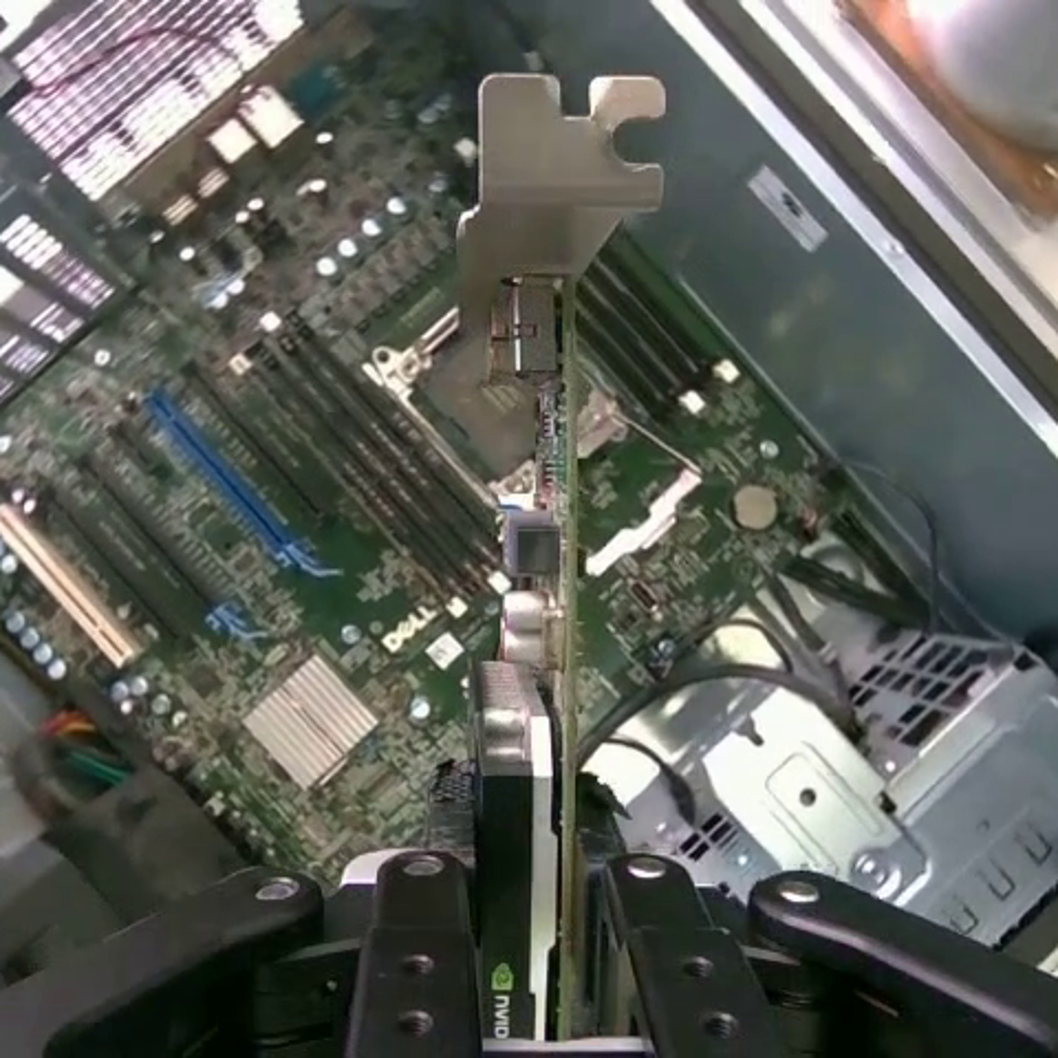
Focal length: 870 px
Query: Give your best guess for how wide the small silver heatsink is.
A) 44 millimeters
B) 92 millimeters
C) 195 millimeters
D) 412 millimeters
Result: A)
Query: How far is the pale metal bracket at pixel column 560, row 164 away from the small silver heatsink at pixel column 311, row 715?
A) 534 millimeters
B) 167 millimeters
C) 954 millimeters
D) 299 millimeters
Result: D)
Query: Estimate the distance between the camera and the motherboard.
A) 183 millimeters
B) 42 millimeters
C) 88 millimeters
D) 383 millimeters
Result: D)
